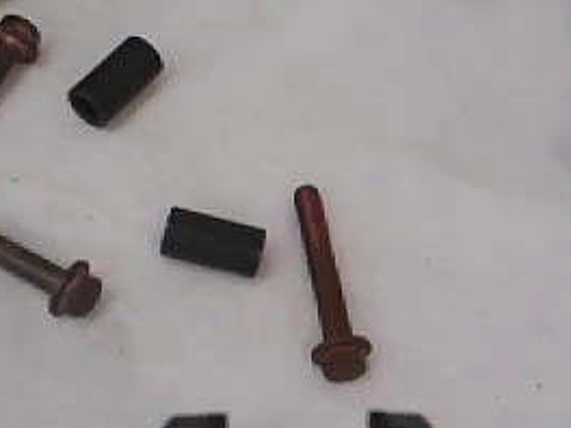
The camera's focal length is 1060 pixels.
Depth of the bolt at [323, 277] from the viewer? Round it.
15 in
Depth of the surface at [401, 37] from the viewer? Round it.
18 in
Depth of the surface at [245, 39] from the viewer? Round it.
17 in
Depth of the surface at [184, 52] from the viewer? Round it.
17 in
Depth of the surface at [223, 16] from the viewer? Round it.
17 in
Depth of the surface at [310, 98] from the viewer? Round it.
17 in
